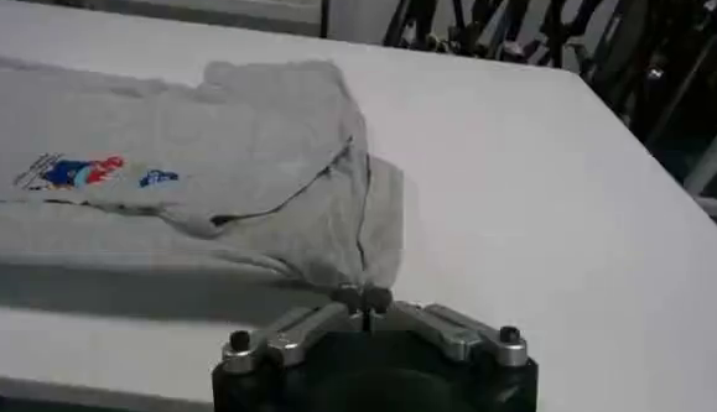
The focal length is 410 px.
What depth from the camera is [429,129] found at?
19.25 inches

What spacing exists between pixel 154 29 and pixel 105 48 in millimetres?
98

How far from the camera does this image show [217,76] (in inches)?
20.96

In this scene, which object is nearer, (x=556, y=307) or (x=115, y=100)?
(x=556, y=307)

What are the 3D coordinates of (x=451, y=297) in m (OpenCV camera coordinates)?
(0.068, 0.067, 0.302)

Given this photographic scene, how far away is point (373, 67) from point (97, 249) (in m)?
0.455

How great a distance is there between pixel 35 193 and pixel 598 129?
2.048 ft

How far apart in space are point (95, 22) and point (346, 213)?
0.575 m

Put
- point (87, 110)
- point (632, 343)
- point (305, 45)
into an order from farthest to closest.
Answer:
point (305, 45), point (87, 110), point (632, 343)

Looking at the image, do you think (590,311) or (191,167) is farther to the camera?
(191,167)

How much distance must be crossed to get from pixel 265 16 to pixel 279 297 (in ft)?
3.057

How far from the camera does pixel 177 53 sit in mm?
576

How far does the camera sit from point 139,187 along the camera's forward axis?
1.136ft

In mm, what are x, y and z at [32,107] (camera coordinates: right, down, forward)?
(-349, -106, 429)

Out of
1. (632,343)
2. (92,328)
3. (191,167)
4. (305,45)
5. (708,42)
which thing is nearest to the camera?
(92,328)

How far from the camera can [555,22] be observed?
1184 millimetres

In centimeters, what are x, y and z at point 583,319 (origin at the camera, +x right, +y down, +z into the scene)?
(16.5, 8.4, 30.1)

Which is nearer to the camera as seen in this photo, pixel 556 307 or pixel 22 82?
pixel 556 307

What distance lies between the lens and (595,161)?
0.476 metres

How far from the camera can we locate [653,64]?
42.63 inches

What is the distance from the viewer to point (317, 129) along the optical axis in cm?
45.1

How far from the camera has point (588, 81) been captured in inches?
43.74

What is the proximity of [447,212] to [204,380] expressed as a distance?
24.1 cm
